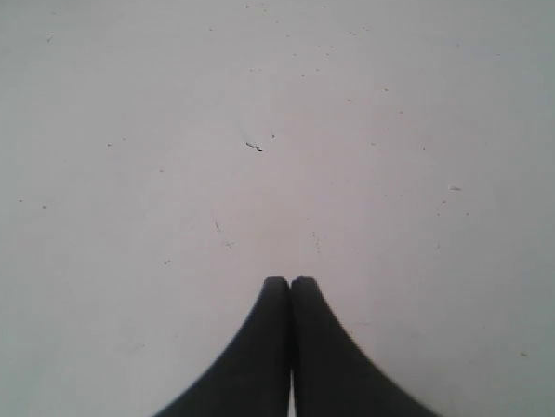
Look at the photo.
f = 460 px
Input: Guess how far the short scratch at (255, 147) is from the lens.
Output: 31.7 centimeters.
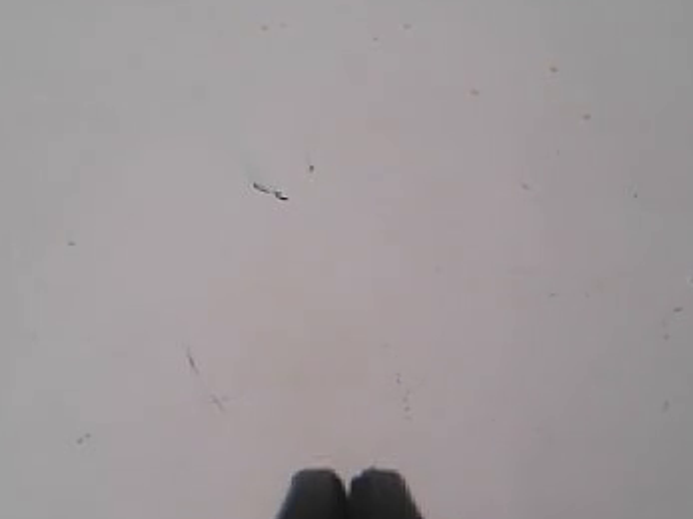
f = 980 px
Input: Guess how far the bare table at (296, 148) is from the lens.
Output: 33.2 centimeters.
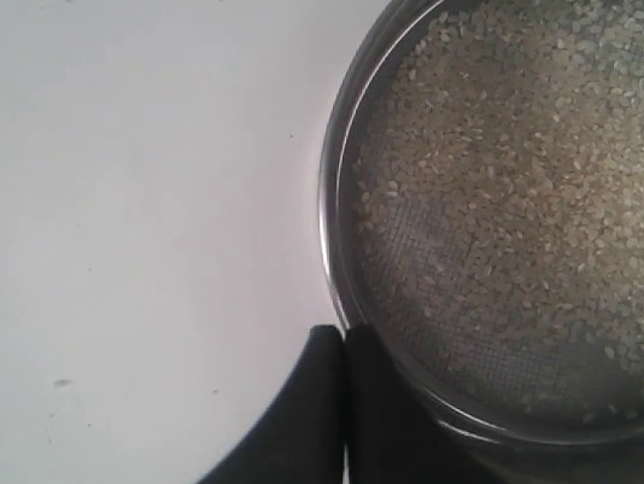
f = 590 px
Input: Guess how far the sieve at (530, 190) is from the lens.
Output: 22.8 centimeters.
